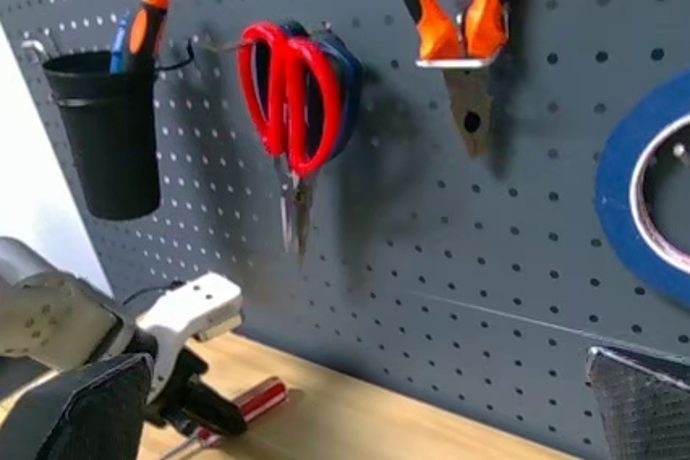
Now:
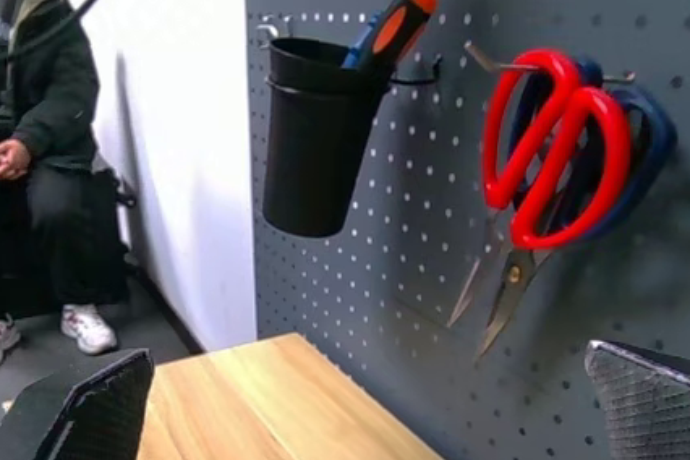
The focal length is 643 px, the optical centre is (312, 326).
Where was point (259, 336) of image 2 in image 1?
hidden
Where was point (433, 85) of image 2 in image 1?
[191, 63]
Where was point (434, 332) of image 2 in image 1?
[266, 263]
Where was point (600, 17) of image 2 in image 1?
out of view
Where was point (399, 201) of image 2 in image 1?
[200, 166]
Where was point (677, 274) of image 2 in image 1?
[406, 160]
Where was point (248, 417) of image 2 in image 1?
hidden
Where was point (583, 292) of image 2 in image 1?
[355, 193]
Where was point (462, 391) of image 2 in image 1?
[303, 301]
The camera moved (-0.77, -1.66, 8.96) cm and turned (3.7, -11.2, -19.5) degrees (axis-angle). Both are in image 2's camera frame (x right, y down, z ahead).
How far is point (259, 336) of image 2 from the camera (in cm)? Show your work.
In image 1: hidden, so can't triangulate
Depth by eye ≈ 82.9 cm
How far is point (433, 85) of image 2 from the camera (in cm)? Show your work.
In image 1: (191, 63)
Lens distortion: small
Without the rotation = (191, 63) rotated by (-3.7, 11.2, 19.5) degrees = (402, 107)
Parallax in x = 402 - 433 = -31 px
Pixels from centre = 402 - 312 = 90 px
Depth = (focal length * move right - pixels from centre * move ahead) / parallax = (643 * (-0.77) - 90 * 8.96) / (-31) = (-495.11 - 806.4) / (-31) = -1301.51 / (-31) = 42.0 cm
